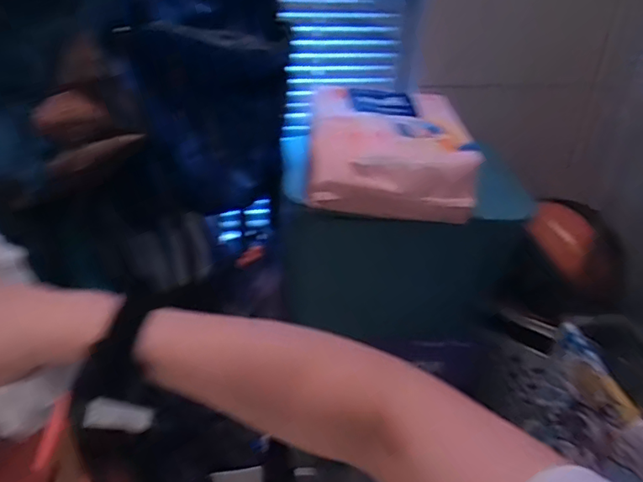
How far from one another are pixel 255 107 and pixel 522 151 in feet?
2.507

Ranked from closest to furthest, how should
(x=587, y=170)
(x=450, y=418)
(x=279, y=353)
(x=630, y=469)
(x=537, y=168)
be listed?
(x=450, y=418) < (x=279, y=353) < (x=630, y=469) < (x=587, y=170) < (x=537, y=168)

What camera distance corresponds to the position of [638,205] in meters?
1.051

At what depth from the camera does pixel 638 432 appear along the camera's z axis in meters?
0.589

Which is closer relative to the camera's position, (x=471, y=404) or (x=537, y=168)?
(x=471, y=404)

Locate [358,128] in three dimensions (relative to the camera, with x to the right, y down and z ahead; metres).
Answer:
(0.046, -0.142, 0.669)

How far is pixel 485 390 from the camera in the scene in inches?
39.57

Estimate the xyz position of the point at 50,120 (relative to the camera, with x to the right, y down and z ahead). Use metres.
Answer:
(-0.296, -0.132, 0.583)

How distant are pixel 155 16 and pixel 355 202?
1.053 feet

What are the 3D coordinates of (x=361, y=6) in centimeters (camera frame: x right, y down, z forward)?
(6.4, -38.1, 86.6)

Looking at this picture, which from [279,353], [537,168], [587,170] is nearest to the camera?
[279,353]

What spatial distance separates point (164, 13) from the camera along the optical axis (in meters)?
0.624

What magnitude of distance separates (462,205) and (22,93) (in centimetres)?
52.6

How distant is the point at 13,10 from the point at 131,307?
1.314 ft

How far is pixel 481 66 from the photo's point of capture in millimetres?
1171

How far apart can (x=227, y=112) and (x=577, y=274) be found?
60.0cm

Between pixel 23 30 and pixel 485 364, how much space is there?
0.871 meters

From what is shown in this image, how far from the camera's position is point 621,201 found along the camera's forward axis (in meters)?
1.081

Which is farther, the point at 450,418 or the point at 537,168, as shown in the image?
the point at 537,168

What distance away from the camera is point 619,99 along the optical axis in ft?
2.938

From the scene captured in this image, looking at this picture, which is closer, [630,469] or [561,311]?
[630,469]

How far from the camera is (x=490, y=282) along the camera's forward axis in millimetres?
885

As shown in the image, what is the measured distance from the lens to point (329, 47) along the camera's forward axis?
0.913 meters
